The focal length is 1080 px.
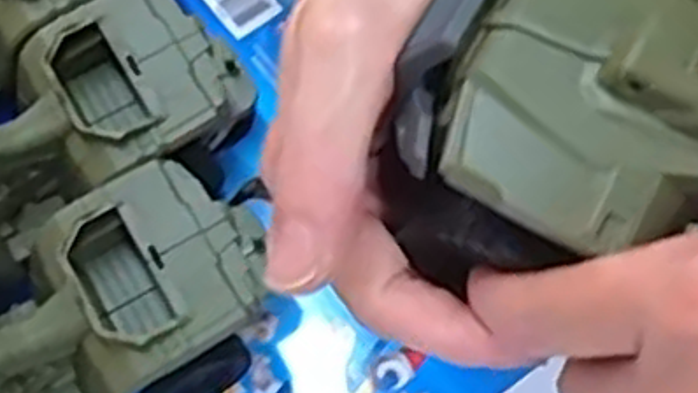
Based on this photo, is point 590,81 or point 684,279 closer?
point 684,279

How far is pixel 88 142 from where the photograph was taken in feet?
1.405

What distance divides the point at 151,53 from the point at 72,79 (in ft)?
0.148

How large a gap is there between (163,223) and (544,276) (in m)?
0.221

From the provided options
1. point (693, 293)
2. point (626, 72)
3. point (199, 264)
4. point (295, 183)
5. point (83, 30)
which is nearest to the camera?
point (693, 293)

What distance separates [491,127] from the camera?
0.727 feet

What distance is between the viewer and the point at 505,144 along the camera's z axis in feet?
0.720

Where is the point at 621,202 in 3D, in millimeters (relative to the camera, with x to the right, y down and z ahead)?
(54, 1, 211)

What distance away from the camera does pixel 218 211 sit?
1.342 ft

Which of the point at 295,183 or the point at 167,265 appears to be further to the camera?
the point at 167,265

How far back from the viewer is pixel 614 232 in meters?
0.209

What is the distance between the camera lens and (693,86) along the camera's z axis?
0.207 meters

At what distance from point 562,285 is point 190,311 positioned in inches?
8.18

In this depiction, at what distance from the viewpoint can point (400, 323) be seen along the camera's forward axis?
24.7 centimetres

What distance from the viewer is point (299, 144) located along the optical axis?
0.235 metres

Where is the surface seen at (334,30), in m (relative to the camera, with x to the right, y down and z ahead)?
(-0.003, -0.036, 0.237)

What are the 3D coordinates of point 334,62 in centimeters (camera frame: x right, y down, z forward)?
(-0.3, -2.9, 23.5)

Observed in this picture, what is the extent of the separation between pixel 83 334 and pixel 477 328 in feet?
0.655

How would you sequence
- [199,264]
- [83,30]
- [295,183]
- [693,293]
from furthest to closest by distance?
[83,30] > [199,264] > [295,183] > [693,293]

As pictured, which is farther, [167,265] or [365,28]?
[167,265]

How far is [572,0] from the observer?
228 millimetres

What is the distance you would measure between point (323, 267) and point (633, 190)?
0.066 m
